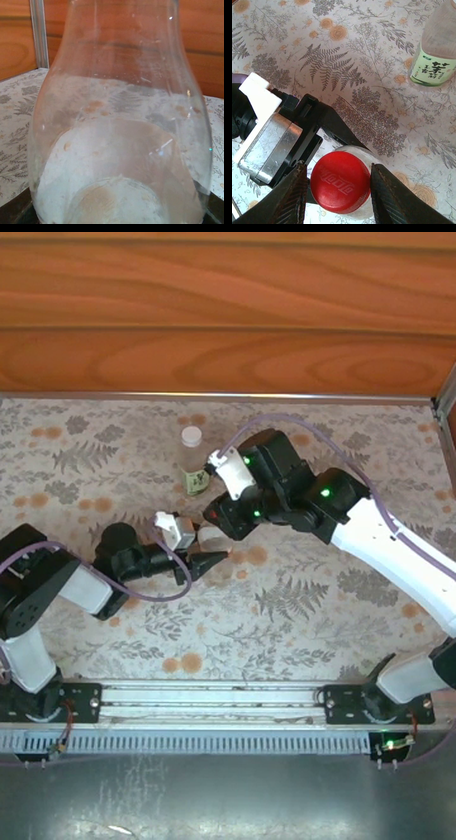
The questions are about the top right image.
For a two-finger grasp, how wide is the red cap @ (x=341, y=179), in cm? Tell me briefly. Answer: The true width of the red cap @ (x=341, y=179) is 3.0cm.
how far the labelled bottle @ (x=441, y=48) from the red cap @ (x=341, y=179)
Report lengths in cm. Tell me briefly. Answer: The Euclidean distance from the labelled bottle @ (x=441, y=48) to the red cap @ (x=341, y=179) measures 21.0cm.
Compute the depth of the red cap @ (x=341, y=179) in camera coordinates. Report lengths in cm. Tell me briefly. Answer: The distance between the lens and the red cap @ (x=341, y=179) is 9.2cm.
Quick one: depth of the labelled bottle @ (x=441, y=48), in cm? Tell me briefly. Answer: The camera is separated from the labelled bottle @ (x=441, y=48) by 22.1cm.
